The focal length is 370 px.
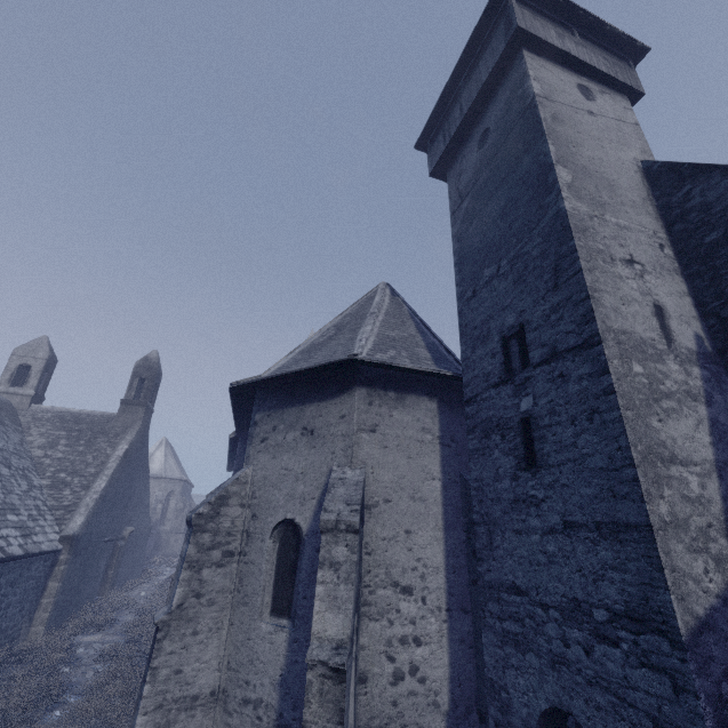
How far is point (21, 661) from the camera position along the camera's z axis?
396 inches

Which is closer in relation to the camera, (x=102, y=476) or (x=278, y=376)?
(x=278, y=376)

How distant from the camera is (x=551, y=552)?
5189 millimetres

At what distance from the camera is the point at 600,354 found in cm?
495

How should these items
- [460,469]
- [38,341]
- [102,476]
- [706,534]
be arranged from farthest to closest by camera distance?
[38,341]
[102,476]
[460,469]
[706,534]

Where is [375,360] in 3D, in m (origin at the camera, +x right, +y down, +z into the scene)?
(0.24, -0.06, 7.77)

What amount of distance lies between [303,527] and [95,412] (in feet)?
61.1

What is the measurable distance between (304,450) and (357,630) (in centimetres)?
353

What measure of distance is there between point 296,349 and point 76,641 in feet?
40.4

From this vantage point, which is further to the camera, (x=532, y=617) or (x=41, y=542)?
(x=41, y=542)

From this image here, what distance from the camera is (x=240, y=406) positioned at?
37.6ft

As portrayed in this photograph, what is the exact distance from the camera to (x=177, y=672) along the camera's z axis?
6897 millimetres

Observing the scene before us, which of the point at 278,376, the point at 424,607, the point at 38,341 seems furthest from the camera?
the point at 38,341

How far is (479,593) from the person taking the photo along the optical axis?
6.49 m

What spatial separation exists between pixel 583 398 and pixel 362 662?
5698 mm

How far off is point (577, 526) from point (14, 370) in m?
26.3

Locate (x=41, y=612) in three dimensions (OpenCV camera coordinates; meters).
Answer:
(-10.49, 8.08, 11.86)

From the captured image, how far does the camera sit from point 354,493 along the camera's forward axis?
6.77 meters

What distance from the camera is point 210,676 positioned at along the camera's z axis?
7.17m

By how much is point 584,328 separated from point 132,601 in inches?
856

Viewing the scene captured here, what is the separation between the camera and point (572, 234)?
579 cm

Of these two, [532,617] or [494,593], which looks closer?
[532,617]

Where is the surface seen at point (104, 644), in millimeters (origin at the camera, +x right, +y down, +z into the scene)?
(-8453, 9134, 11876)
